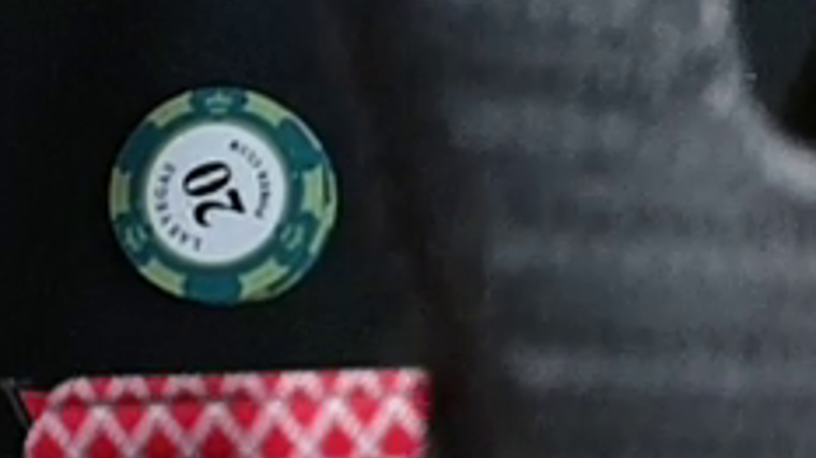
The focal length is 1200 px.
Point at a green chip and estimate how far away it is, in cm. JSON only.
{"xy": [225, 187], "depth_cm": 21.4}
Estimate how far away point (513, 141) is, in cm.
3.2
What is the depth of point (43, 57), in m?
0.225
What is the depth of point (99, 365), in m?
0.219
